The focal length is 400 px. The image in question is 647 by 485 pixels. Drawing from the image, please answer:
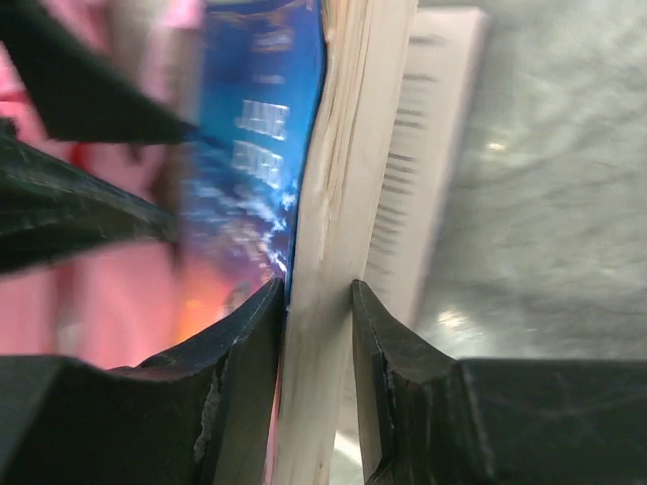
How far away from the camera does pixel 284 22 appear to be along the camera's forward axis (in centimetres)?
15.2

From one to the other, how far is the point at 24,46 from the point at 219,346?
17.9cm

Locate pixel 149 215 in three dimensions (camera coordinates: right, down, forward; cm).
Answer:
(-7.5, -1.0, 16.4)

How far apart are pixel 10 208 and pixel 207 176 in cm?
8.5

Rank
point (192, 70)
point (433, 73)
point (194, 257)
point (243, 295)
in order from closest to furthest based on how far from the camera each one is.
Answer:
1. point (433, 73)
2. point (243, 295)
3. point (194, 257)
4. point (192, 70)

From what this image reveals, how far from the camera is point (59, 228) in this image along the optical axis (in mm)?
152

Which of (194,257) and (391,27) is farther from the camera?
(194,257)

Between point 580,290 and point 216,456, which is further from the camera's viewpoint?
point 580,290

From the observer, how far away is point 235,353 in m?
0.080

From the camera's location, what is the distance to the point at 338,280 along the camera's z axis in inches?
5.45

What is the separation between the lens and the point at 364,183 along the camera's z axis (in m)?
0.136

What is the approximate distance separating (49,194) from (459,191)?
5.97 inches

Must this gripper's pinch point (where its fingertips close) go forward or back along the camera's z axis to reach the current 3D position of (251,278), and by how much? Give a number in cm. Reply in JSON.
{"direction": "forward", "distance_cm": 3.8}

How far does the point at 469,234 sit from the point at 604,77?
0.221 ft

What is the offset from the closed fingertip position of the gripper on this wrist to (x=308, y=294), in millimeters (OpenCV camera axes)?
(-2, 0, -15)

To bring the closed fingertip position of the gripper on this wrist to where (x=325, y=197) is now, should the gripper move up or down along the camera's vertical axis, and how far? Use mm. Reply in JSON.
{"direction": "up", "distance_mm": 32}

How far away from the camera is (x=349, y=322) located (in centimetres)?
14.6

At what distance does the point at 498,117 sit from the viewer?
0.145 meters

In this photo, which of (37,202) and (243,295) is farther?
(243,295)

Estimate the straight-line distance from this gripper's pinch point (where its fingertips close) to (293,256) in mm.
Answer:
21

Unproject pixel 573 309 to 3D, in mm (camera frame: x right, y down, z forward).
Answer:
(85, 24, 138)

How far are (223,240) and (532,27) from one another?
0.157 m

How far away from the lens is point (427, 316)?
173 millimetres

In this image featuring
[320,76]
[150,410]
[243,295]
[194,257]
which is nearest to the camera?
[150,410]

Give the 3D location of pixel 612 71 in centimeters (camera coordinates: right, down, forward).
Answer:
(8.8, -5.3, 12.3)

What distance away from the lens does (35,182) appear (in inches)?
5.29

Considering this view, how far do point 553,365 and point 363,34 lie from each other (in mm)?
122
